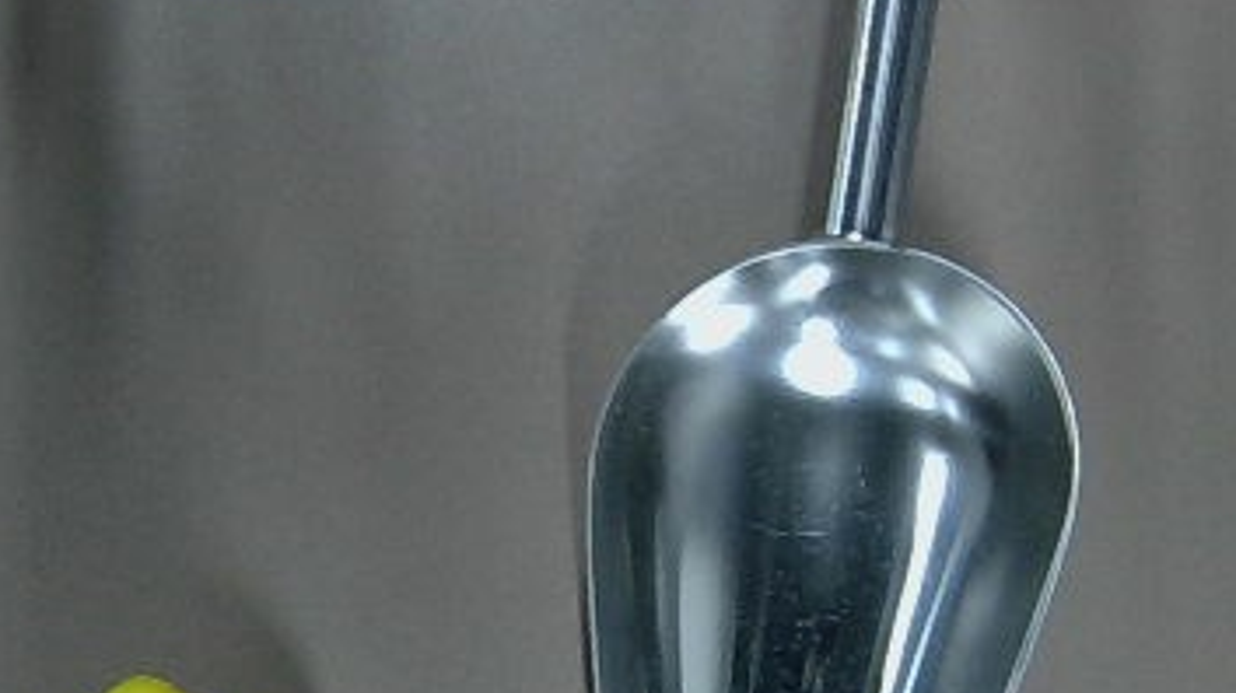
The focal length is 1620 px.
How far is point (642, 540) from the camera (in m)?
0.334
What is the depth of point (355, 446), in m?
0.361
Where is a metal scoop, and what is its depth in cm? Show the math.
Position in the image: (835, 467)
Endpoints: (695, 294), (1074, 420)
Size in the image = sqrt((1074 - 695)^2 + (420 - 294)^2) = 399 px
Actual size ≈ 7.8 cm
Depth = focal length * actual size / size in the image = 1620 * 7.8 / 399 = 31.7 cm
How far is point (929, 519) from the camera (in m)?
0.327
